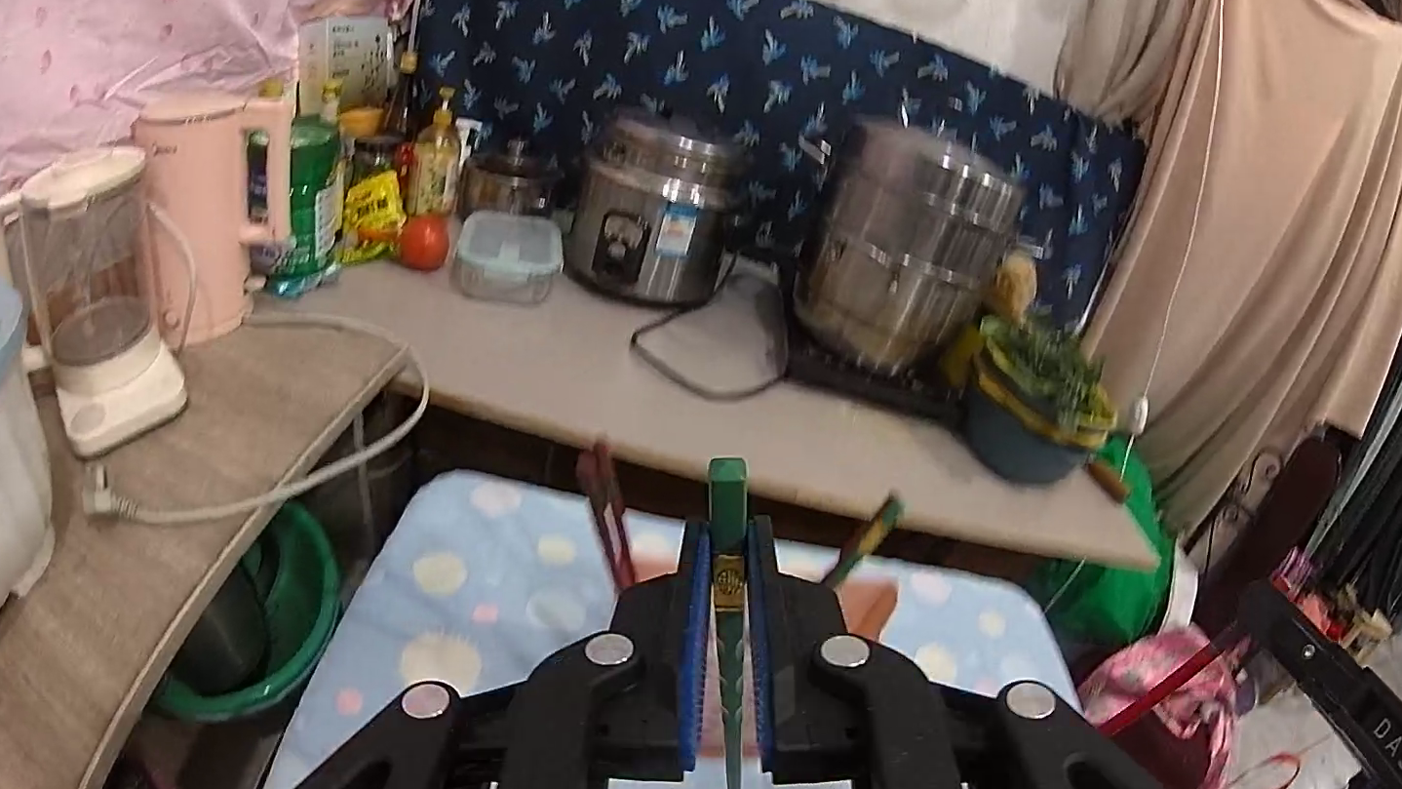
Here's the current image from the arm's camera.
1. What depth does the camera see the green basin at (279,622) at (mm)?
Roughly 526 mm
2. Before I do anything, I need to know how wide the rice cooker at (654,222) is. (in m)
Roughly 0.218 m
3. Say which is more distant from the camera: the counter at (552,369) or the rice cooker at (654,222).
The rice cooker
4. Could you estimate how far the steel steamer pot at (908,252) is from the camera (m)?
Roughly 0.727 m
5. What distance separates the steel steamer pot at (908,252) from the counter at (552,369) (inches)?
Roughly 18.1 in
